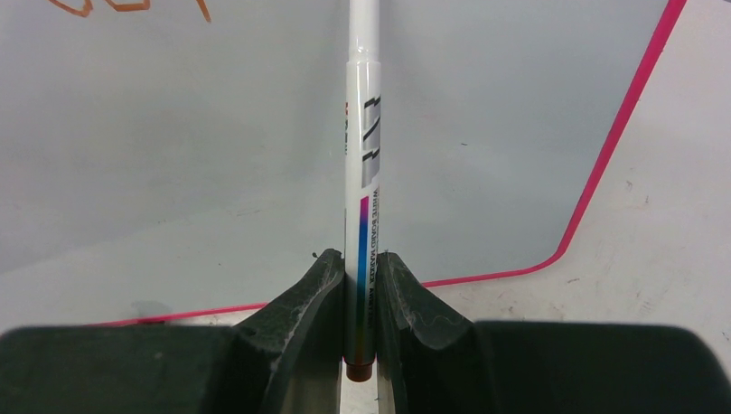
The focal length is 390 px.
Is the spot at pixel [614, 246] in excess of 0.4 m from the lens? (yes/no)

no

How much depth separates the spot at pixel [523, 172] from the spot at pixel [482, 306]?

~0.098 m

Say which is nearer to the lens: the spot at pixel [635, 96] or the spot at pixel [108, 296].

the spot at pixel [635, 96]

Give the 3D distance separating the spot at pixel [419, 128] and the spot at pixel [635, 96].

~0.087 m

Give me the range from the camera to the spot at pixel [98, 141].

~0.149 m

Give the 3D distance separating the spot at pixel [614, 246] and the spot at pixel [98, 141].

~0.315 m

Estimate the true distance between the spot at pixel [482, 306] and the spot at pixel [108, 296].

~0.248 m

Along the viewing direction, how far away is the spot at pixel [419, 128]?

~0.155 m

